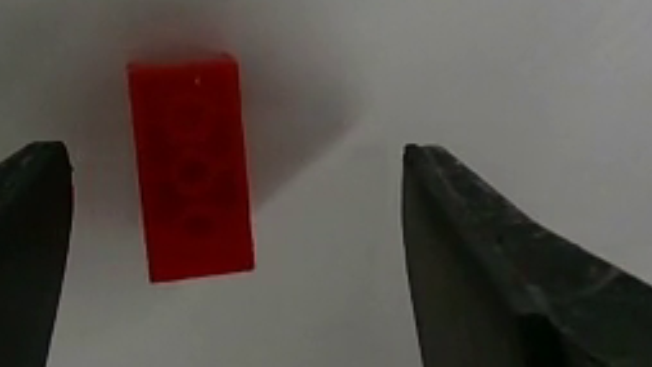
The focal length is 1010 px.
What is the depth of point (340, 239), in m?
0.174
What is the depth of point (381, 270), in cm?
17.9
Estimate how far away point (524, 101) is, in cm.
16.6
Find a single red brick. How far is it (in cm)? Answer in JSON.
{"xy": [188, 168], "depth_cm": 14.3}
